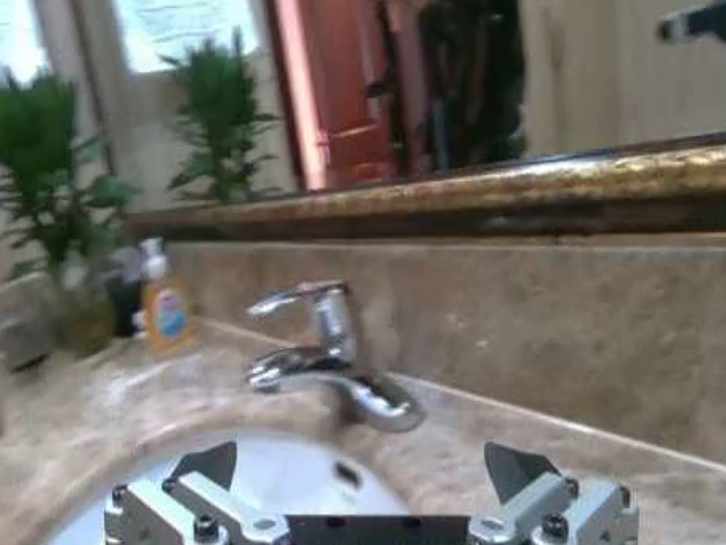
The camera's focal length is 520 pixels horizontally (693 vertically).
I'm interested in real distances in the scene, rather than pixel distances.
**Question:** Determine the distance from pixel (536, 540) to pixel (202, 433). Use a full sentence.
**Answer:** The distance separating pixel (536, 540) and pixel (202, 433) is roughly 61.0 cm.

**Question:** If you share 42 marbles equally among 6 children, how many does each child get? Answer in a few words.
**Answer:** Seven marbles each

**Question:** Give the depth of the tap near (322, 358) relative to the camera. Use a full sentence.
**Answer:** The distance from the camera to the tap near (322, 358) is 54.1 cm.

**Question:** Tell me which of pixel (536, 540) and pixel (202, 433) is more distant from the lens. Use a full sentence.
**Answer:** Comparing how far pixel (536, 540) and pixel (202, 433) are from the camera, the farther is pixel (202, 433).

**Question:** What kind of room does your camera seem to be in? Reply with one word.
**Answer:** Bathroom

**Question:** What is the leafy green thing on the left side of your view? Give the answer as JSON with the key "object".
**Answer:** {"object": "plant"}

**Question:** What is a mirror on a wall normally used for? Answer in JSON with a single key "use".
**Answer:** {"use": "seeing your reflection"}

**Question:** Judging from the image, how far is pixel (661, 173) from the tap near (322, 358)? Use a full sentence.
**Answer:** Taking depth into account, pixel (661, 173) and the tap near (322, 358) are 32.3 cm apart.

